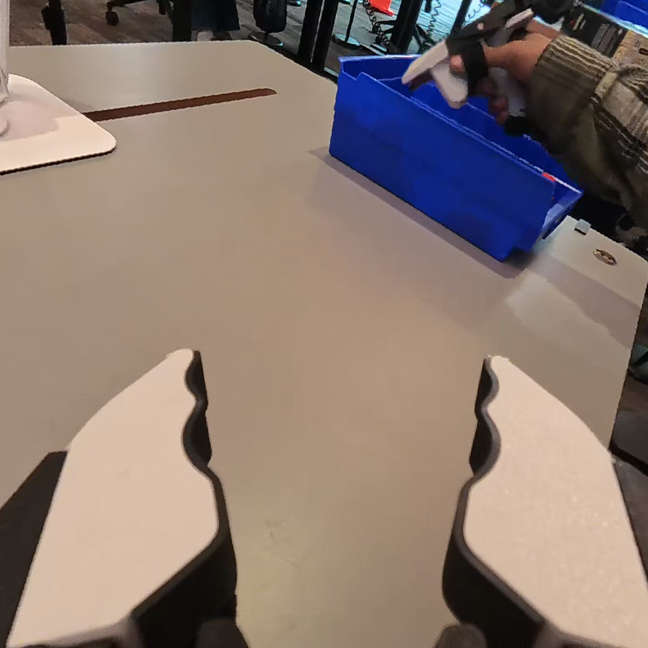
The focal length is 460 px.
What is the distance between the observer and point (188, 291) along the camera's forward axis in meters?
0.367

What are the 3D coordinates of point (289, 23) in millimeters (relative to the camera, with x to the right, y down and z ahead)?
(-244, -2323, 4135)

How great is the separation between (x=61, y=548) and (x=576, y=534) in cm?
7.9

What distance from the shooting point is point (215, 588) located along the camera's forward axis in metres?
0.067

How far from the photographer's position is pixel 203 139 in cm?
56.4

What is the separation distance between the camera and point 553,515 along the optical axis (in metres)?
0.071

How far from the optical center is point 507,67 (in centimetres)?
52.0

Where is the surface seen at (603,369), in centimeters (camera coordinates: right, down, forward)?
(27.4, 5.0, 43.5)

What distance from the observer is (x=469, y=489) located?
0.077 meters

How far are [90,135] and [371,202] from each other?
0.292m

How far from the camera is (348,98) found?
575 mm

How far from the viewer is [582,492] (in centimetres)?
7.6

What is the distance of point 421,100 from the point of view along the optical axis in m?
0.722

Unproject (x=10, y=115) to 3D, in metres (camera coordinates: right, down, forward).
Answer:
(-0.287, -0.184, 0.480)
